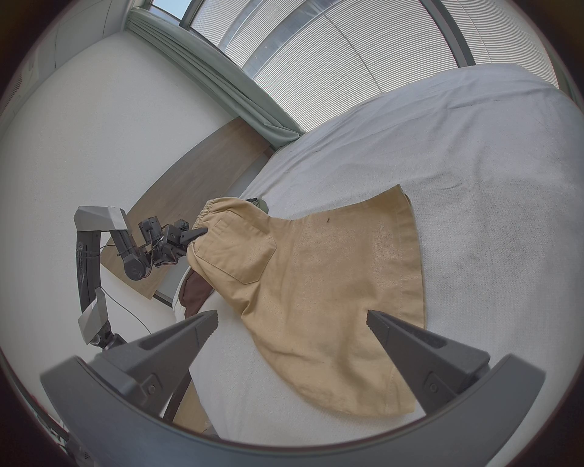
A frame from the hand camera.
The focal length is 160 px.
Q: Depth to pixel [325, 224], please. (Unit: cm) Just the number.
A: 26.7
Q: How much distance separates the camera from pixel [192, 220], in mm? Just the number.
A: 876
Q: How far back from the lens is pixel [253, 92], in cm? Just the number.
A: 90.6
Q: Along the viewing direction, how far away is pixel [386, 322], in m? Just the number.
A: 0.069
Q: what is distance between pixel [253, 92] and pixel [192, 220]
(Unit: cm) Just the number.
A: 102.2
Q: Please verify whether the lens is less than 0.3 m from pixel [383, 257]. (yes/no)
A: Yes
